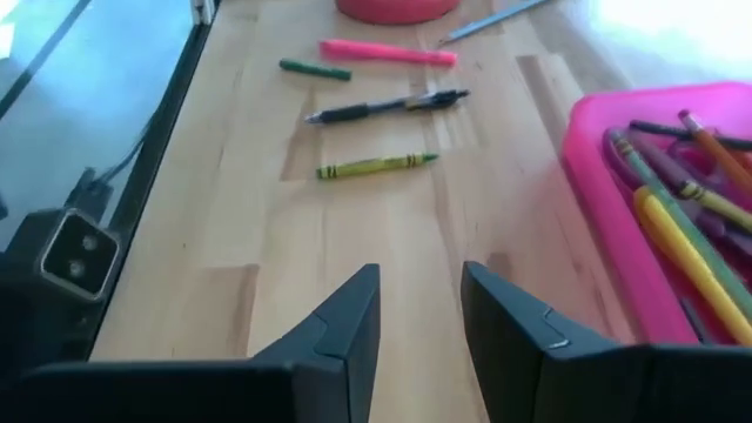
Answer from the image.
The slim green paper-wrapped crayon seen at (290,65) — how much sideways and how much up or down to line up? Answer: left by 9.9 cm / up by 6.2 cm
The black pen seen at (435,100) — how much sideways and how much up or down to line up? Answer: right by 3.4 cm / up by 3.3 cm
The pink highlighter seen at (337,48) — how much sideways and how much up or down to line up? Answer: left by 5.5 cm / up by 7.7 cm
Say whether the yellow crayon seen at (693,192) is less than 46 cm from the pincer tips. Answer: yes
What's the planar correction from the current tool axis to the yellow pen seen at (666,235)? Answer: right by 16.4 cm / down by 3.7 cm
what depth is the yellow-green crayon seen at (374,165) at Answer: approx. 28.5 cm
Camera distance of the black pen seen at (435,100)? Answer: approx. 32.2 cm
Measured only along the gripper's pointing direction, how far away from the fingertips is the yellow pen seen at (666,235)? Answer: approx. 11.7 cm
